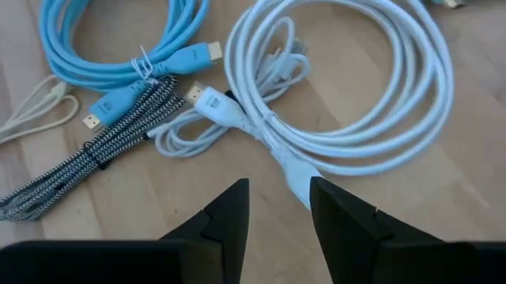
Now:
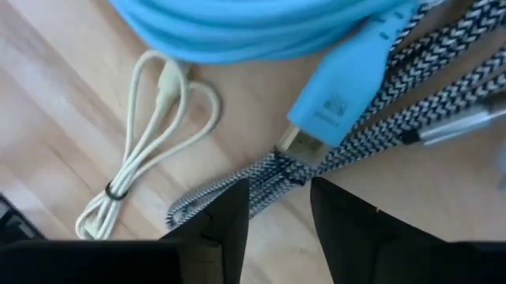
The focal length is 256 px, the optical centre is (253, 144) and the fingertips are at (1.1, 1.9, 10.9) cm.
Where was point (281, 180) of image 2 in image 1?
[87, 162]
